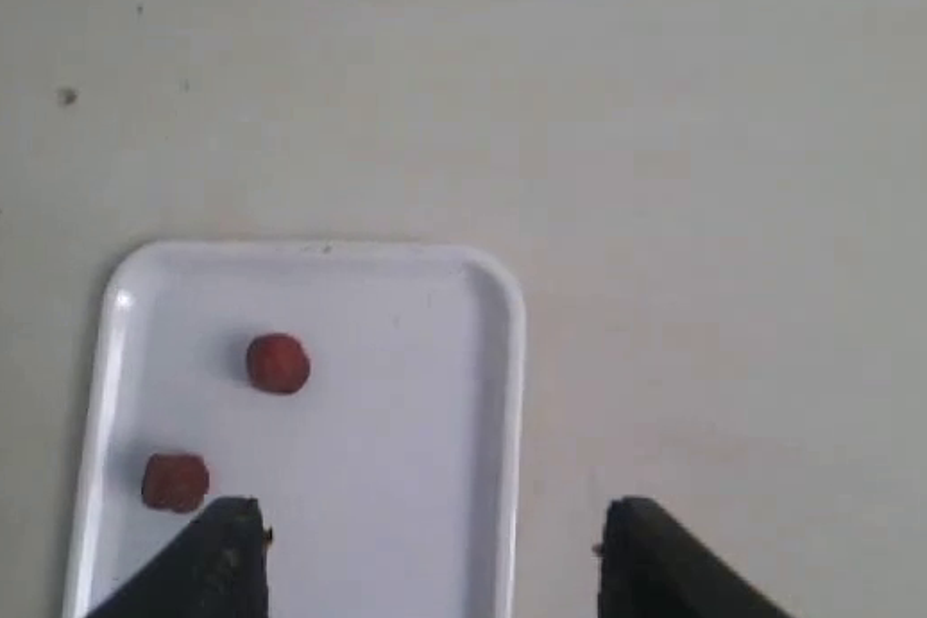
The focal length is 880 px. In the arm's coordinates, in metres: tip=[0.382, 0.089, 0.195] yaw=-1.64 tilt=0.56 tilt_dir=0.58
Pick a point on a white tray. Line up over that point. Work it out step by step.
White tray: at (380, 472)
Going straight down, the gripper lands at: (629, 457)
Error right in the picture ≈ -0.096 m
Error up in the picture ≈ -0.011 m
Picture right, in the arm's axes = (cos(yaw), sin(yaw)) = (cos(-1.64), sin(-1.64)) = (-0.069, -0.998)
Picture up, in the arm's axes = (-sin(yaw), cos(yaw)) = (0.998, -0.069)
Move = error right × picture right + error up × picture up = -0.096 × (-0.069, -0.998) + (-0.011) × (0.998, -0.069) = (-0.004, 0.097) m
New position = tip + move = (0.382, 0.089) + (-0.004, 0.097) = (0.378, 0.186) m
Distance to move = √((-0.004)² + 0.097²) = 0.097 m
Already lined up (within 0.02 m)? 0.097 ≥ 0.02, so no
